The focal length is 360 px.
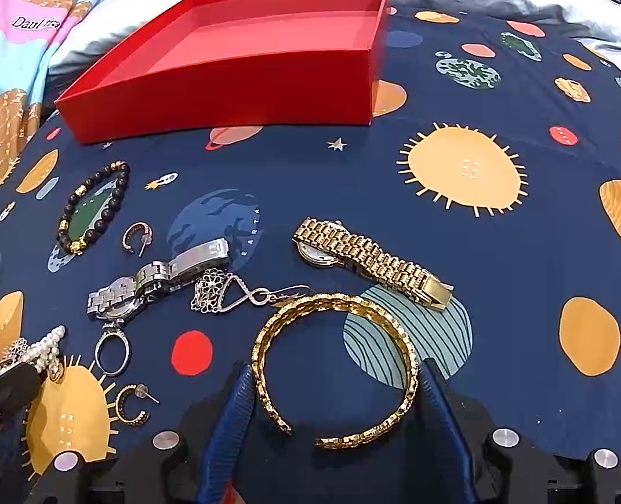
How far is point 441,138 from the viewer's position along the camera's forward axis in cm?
18.8

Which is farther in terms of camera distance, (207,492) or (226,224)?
(226,224)

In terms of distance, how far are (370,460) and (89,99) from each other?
273mm

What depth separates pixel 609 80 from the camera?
0.779 ft

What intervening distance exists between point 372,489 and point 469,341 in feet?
0.214

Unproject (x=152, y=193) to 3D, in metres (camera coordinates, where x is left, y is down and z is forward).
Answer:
(0.093, -0.035, 0.196)

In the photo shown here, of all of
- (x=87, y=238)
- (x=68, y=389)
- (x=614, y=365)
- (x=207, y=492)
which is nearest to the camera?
(x=207, y=492)

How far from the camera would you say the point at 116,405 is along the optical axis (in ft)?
0.412

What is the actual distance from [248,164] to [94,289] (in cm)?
10.8

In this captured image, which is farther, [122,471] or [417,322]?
[417,322]

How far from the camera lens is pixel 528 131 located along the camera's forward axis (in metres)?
0.188

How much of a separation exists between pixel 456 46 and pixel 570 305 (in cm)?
25.2

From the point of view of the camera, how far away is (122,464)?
6.6cm

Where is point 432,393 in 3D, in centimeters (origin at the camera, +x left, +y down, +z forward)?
(-3.5, 4.1, 9.4)

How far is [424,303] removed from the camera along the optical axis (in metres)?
0.135

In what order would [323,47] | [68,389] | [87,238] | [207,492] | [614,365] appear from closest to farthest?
[207,492]
[614,365]
[68,389]
[87,238]
[323,47]

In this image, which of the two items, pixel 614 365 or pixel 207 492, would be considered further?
pixel 614 365

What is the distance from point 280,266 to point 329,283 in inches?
0.92

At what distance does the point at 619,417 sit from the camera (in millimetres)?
91

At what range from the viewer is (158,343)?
0.143 metres

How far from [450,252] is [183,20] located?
0.404 metres

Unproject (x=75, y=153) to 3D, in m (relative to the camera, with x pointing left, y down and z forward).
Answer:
(0.200, -0.087, 0.249)

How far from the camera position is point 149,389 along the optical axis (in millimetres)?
131
